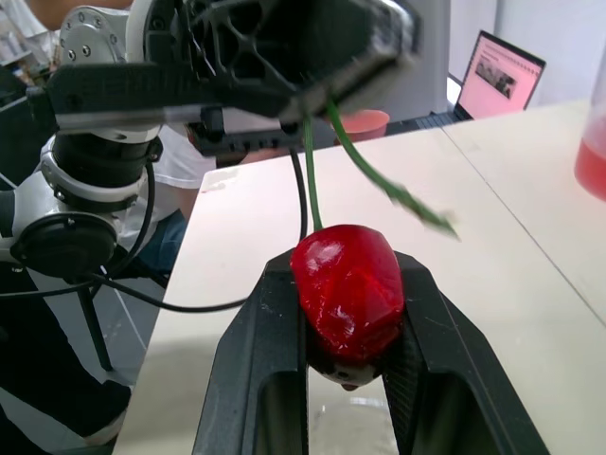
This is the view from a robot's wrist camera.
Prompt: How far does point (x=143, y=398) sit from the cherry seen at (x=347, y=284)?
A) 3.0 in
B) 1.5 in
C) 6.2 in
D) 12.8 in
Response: D) 12.8 in

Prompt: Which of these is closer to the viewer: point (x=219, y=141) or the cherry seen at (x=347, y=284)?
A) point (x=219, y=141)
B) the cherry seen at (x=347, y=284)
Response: B) the cherry seen at (x=347, y=284)

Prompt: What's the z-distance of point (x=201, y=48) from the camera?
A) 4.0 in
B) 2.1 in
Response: A) 4.0 in

